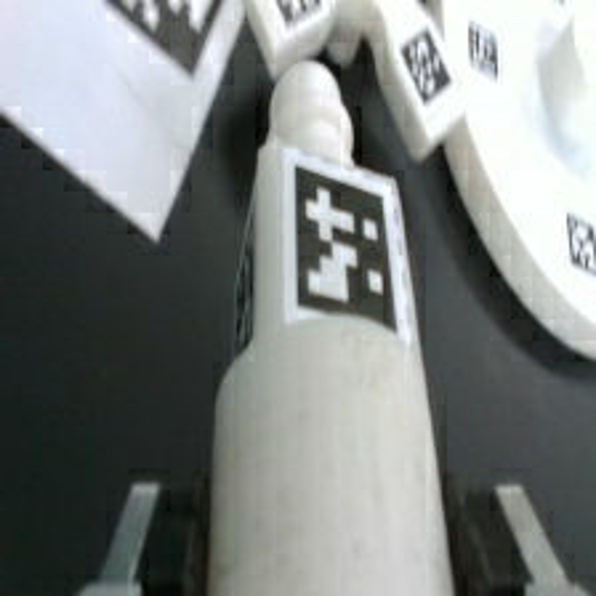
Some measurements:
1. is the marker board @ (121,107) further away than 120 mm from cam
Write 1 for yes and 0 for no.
1
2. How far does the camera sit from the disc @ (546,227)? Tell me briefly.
The disc @ (546,227) sits 239 mm from the camera.
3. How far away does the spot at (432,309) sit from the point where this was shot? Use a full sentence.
Along the camera's viewing axis, the spot at (432,309) is 214 mm out.
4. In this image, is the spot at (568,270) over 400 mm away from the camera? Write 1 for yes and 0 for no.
0
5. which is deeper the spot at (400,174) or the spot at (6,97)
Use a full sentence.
Of the spot at (400,174) and the spot at (6,97), the one with the larger depth is the spot at (400,174).
